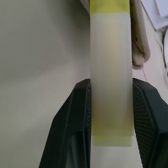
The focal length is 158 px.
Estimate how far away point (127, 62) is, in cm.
8.8
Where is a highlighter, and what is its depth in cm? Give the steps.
Position in the image: (110, 56)
Edges: (91, 62), (131, 61)
Apparent size = √((131 − 91)² + (62 − 61)²) = 40 px
Real size ≈ 2.3 cm
Depth = focal length × real size ÷ apparent size = 158 × 2.3 ÷ 40 = 9.1 cm
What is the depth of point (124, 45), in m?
0.089
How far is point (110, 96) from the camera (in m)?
0.085
